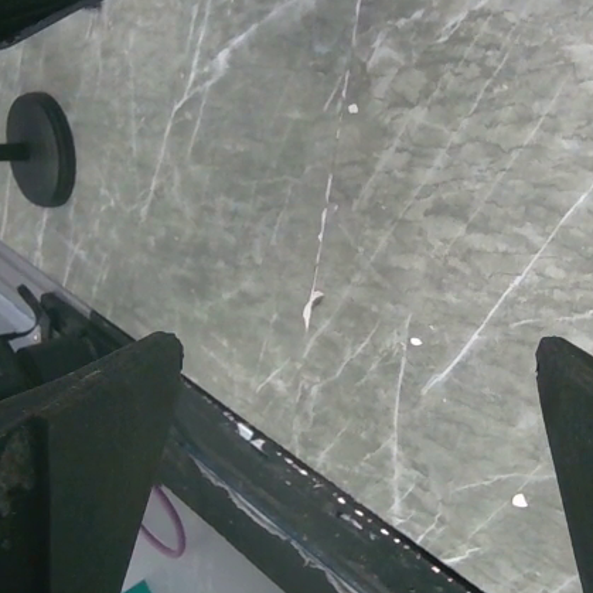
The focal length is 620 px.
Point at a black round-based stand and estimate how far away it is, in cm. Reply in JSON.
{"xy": [36, 122], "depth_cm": 57.1}
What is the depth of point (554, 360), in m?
0.14
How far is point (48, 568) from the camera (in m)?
0.09
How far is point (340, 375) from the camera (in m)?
0.41
